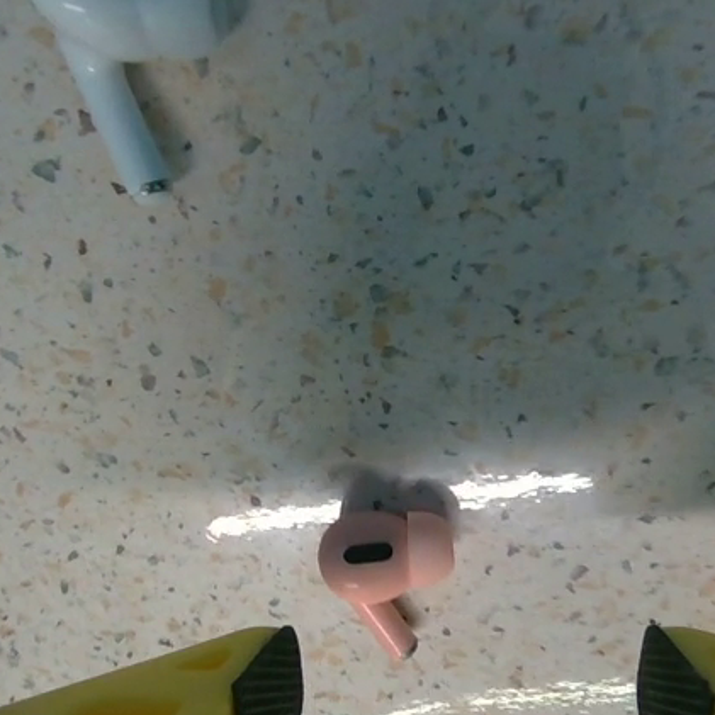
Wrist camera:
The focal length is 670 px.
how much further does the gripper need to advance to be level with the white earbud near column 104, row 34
About 24 millimetres.

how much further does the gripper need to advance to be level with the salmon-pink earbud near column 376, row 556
About 16 millimetres.

